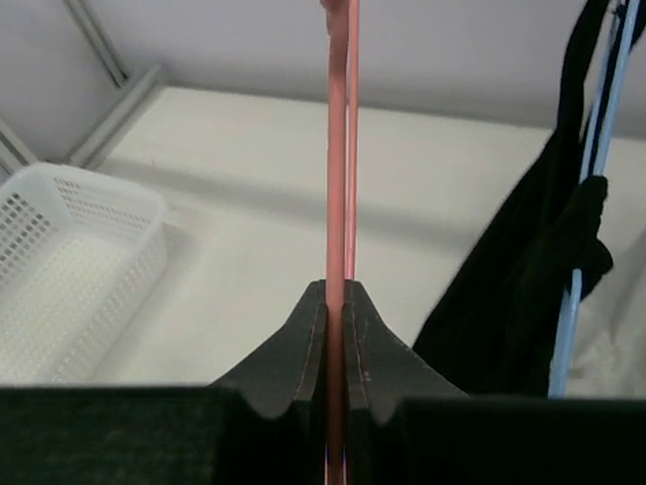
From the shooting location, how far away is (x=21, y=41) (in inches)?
33.62

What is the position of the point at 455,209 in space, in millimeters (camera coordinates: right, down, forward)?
(171, -43, 679)

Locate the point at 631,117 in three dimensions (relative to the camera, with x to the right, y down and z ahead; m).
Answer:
(0.415, -0.167, 0.694)

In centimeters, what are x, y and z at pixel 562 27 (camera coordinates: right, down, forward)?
(29.4, -26.4, 63.5)

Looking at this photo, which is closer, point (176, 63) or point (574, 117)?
point (574, 117)

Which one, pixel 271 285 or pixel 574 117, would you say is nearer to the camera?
pixel 574 117

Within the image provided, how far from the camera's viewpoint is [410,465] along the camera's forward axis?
0.034m

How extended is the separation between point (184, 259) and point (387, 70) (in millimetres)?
404

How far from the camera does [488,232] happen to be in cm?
52.4

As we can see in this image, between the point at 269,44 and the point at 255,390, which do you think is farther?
the point at 269,44

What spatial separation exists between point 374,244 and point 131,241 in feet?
1.083

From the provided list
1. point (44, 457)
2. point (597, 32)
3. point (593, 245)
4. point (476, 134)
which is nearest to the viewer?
point (44, 457)

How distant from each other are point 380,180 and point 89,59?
0.615m

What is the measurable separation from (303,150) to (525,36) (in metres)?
0.342

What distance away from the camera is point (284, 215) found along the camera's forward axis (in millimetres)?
727

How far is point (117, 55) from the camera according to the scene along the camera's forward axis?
100.3 cm

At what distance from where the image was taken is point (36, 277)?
73.8cm

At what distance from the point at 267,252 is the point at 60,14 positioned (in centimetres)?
58.7

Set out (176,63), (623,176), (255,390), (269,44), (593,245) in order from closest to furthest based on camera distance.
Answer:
(255,390), (593,245), (623,176), (269,44), (176,63)

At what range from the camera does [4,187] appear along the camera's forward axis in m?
0.707

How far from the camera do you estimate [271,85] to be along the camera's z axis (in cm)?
90.7

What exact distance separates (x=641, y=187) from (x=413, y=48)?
35.1 centimetres

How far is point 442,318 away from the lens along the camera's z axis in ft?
1.845
